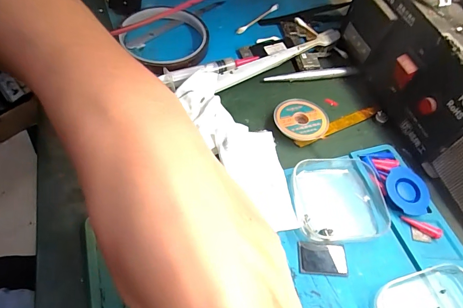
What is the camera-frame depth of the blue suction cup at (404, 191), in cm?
23.7
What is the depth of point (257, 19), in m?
0.340
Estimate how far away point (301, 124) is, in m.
0.267
